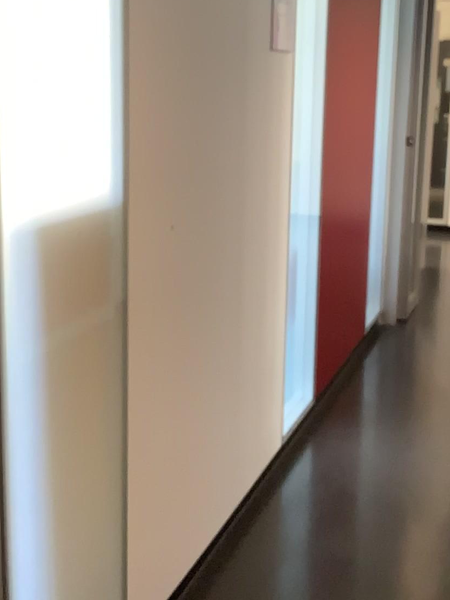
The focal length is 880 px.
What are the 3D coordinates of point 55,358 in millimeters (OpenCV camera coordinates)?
(-325, 111, 1720)

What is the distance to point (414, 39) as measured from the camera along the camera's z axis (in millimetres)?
4845

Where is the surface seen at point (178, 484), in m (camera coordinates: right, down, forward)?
(-0.12, 0.48, 2.37)

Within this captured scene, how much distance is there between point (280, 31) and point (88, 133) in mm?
1295

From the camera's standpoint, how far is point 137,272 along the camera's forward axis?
199 cm

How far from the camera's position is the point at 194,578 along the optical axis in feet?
8.38

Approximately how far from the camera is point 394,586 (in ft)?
8.31

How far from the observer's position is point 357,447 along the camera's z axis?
135 inches

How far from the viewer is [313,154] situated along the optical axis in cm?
339

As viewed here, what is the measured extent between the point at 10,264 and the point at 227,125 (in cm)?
108

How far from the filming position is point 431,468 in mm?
3262

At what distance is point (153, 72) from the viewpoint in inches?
76.9

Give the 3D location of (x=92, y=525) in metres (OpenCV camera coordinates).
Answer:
(-0.28, 0.48, 1.95)

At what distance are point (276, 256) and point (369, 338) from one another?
1.95 meters

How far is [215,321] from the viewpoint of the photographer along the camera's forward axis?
2513mm

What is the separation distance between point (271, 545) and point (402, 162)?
110 inches

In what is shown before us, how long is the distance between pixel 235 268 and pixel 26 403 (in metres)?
1.11
